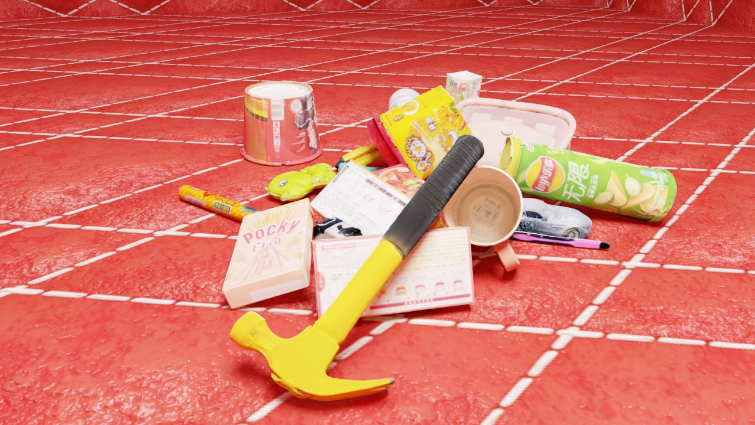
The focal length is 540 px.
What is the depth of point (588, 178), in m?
0.671
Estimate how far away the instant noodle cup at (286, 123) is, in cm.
89.2
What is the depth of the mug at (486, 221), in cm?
60.3
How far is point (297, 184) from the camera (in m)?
0.748
